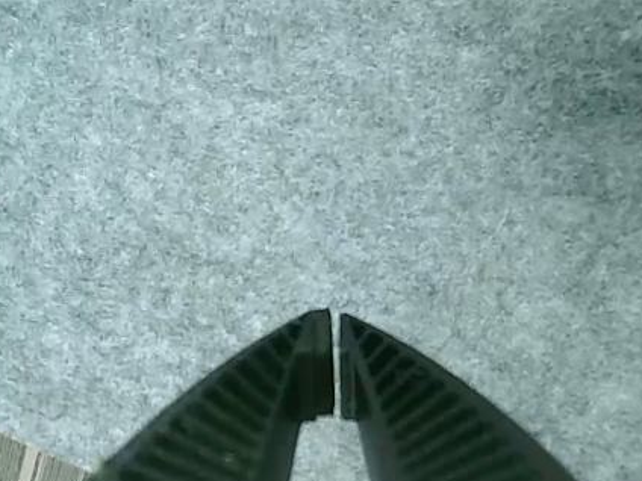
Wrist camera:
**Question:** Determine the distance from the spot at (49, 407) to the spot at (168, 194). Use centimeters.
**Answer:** 10 centimetres.

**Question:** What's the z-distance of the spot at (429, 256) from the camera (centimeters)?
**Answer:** 22 centimetres.

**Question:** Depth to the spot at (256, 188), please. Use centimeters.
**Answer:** 23 centimetres.

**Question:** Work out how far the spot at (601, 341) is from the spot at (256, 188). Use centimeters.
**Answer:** 12 centimetres.

